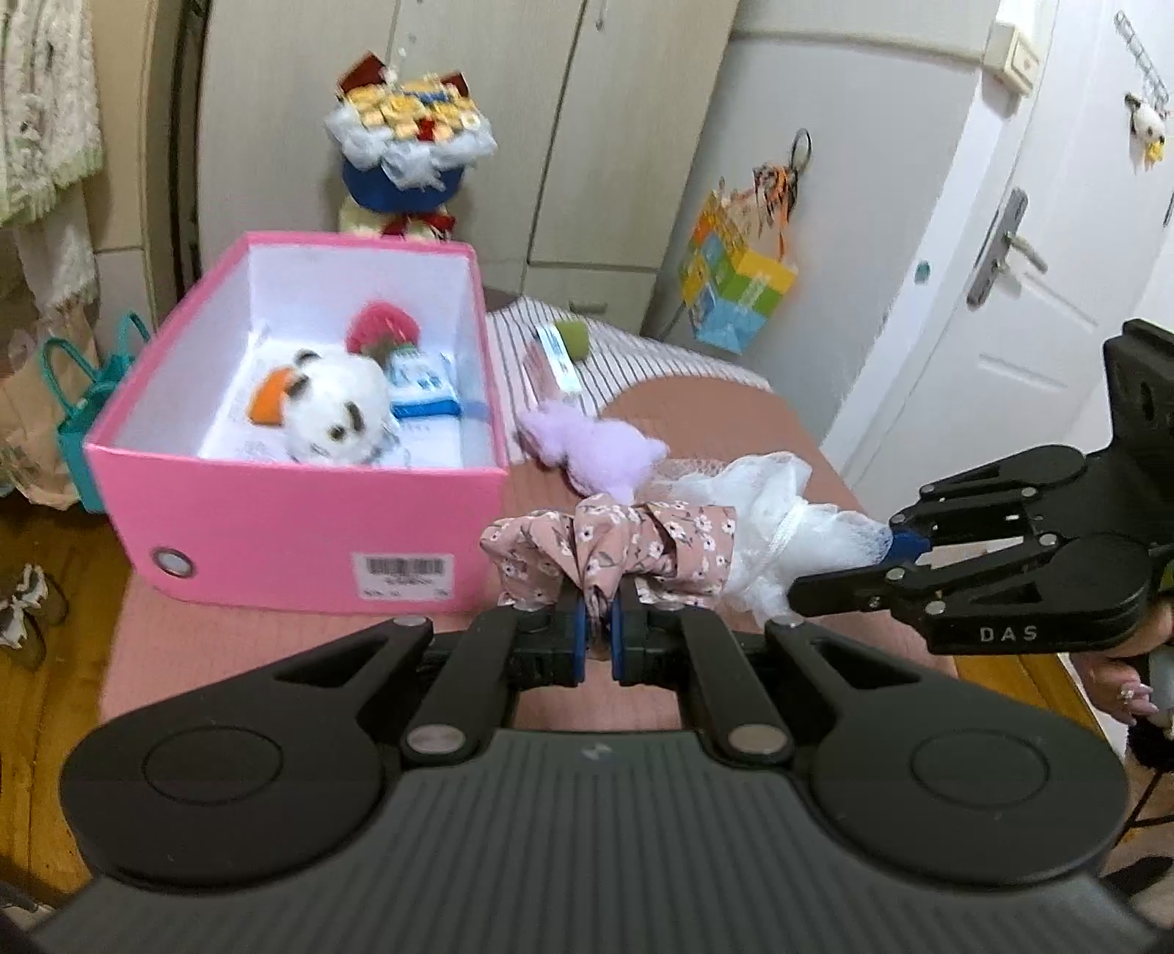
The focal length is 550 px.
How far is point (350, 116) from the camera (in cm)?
61.4
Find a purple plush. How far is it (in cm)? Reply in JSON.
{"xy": [605, 455], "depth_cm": 38.8}
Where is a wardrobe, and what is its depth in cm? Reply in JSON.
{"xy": [593, 94], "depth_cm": 94.3}
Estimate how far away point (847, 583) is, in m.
0.20
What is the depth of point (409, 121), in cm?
64.7
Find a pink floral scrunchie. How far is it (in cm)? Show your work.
Position in the image: (679, 548)
Endpoints: (481, 543), (729, 570)
Size in pixels = sqrt((729 - 481)^2 + (570 - 543)^2) = 249 px
True size ≈ 7.0 cm
Depth = focal length * true size / size in pixels = 550 * 7.0 / 249 = 15.5 cm
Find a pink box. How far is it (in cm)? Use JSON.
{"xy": [213, 514], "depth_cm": 20.3}
